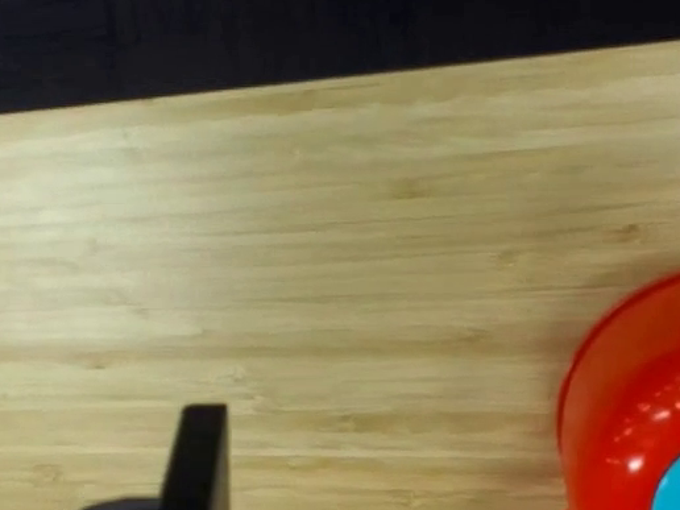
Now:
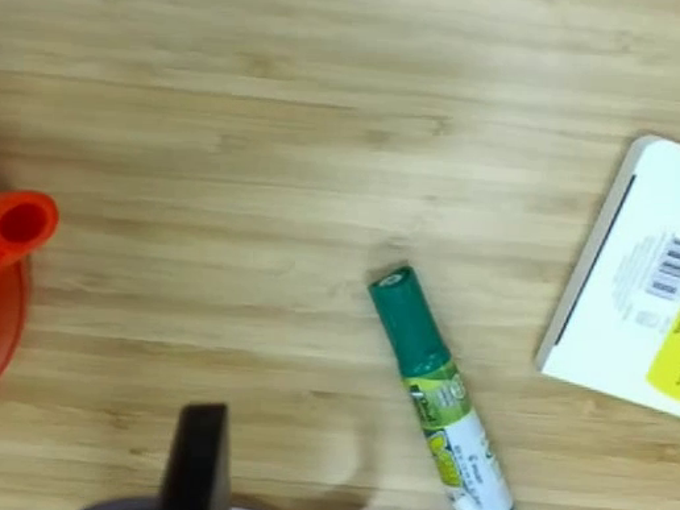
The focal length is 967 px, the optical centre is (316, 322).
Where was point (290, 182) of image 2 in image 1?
out of view
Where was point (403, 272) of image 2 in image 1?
out of view
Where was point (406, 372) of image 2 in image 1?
out of view
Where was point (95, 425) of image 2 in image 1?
out of view
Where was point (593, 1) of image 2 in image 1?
out of view
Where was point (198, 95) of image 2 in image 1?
out of view
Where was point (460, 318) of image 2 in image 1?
out of view
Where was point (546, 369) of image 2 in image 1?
out of view
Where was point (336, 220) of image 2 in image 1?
out of view
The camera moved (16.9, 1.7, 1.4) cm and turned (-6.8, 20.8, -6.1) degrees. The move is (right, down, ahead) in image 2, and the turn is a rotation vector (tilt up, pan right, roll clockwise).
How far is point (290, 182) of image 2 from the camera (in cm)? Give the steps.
Match in image 1: out of view, so can't triangulate
Depth by eye ≈ 34.0 cm
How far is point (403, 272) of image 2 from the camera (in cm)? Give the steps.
Match in image 1: out of view, so can't triangulate
Depth by eye ≈ 34.4 cm
